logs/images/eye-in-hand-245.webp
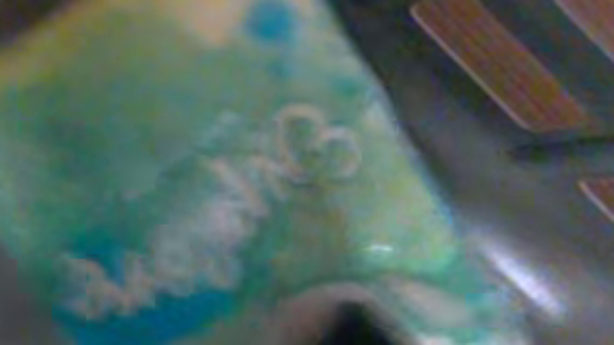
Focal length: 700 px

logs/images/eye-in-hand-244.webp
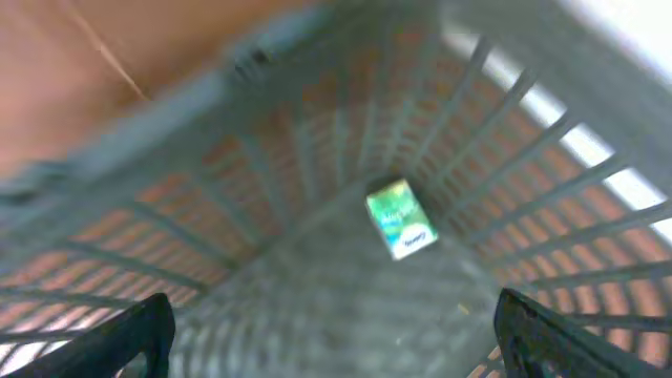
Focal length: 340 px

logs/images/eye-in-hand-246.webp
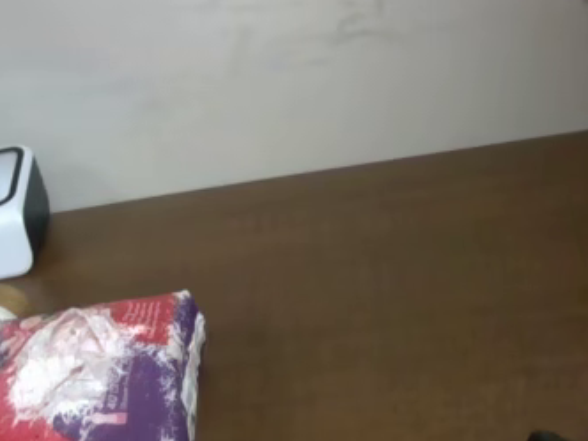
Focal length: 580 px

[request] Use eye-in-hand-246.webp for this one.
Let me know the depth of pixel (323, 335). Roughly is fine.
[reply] It's about 38 cm away.
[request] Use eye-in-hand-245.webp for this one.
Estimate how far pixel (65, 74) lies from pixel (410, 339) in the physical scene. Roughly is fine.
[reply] I get 6 cm.
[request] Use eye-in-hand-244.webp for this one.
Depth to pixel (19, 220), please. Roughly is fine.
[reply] Estimated at 15 cm.
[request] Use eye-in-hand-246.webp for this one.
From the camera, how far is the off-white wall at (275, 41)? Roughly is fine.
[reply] That's 57 cm.
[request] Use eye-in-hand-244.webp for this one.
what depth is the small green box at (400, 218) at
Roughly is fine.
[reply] Approximately 37 cm.
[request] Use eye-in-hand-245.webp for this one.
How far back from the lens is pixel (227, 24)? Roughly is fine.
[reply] It's about 9 cm away.
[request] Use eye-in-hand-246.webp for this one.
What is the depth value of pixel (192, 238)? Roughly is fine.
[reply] Estimated at 53 cm.
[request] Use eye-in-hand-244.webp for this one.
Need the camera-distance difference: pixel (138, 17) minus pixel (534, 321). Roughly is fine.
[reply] Depth difference is 19 cm.
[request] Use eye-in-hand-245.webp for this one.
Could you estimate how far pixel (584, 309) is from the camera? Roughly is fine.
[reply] 13 cm from the camera.
